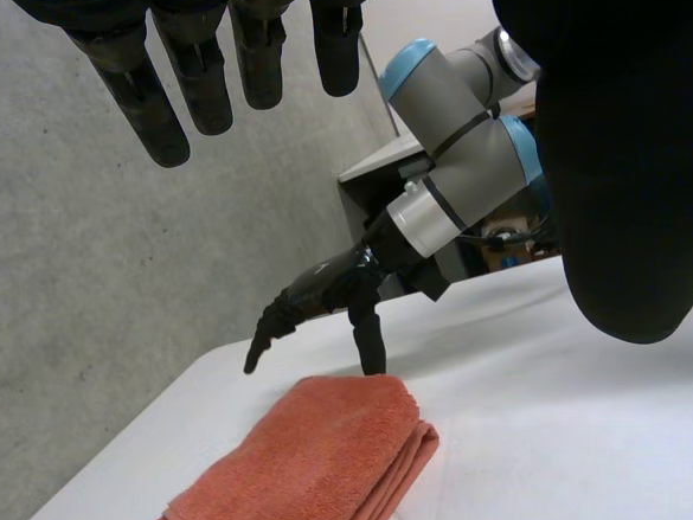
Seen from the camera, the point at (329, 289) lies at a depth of 43.6 cm.
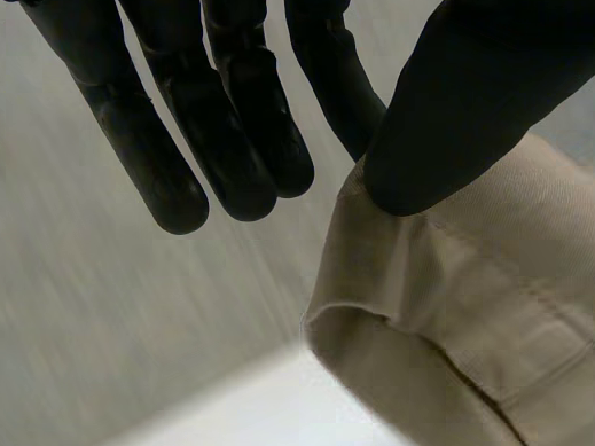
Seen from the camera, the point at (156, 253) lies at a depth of 62.0 cm.
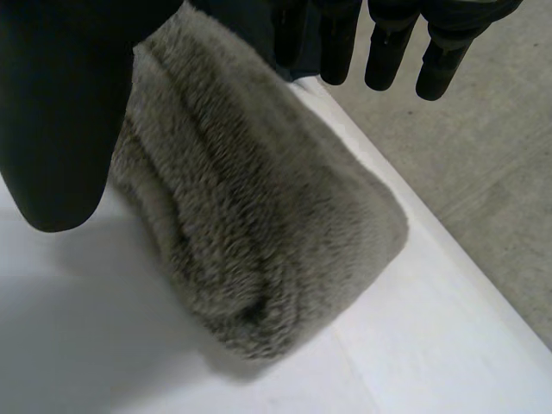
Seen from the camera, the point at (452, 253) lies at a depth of 53.1 cm.
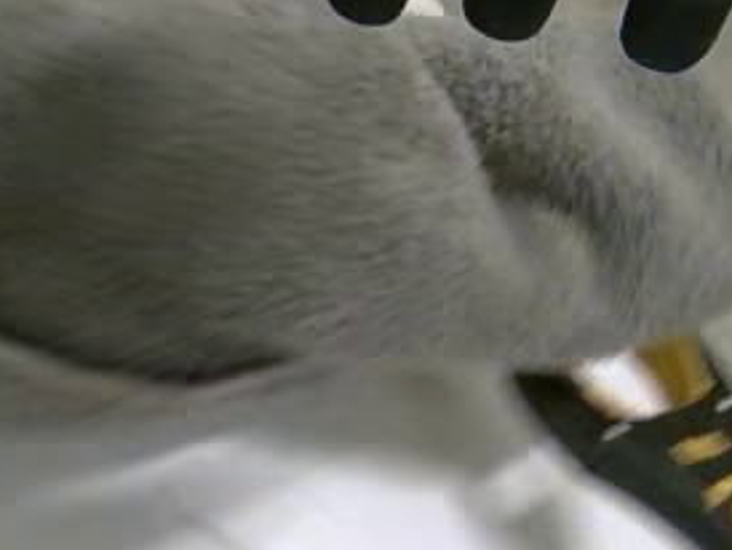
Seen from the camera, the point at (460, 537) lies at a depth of 36.6 cm.
